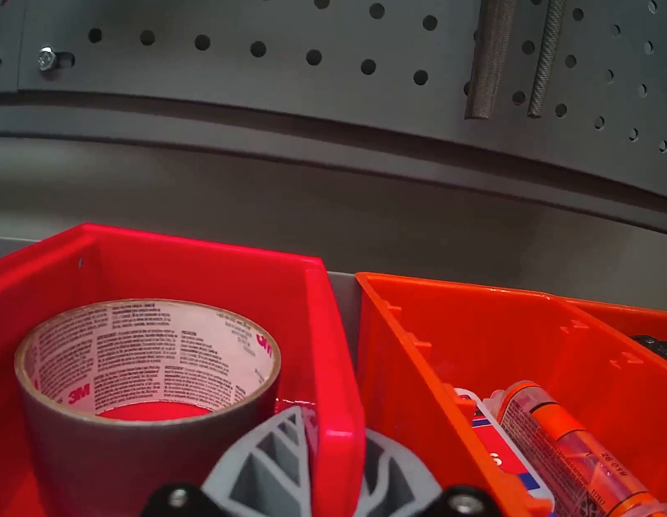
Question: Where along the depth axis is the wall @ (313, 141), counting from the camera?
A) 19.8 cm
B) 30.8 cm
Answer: A)

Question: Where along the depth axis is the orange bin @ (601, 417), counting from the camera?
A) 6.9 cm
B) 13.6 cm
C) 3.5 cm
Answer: B)

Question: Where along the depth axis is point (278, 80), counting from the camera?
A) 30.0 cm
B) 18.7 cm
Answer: B)

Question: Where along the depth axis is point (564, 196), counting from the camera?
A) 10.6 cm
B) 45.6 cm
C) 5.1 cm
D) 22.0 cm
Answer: D)

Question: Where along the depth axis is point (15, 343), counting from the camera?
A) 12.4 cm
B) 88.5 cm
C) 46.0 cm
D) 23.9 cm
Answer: A)

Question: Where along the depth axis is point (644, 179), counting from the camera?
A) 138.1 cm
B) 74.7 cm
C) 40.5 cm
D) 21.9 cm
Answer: D)

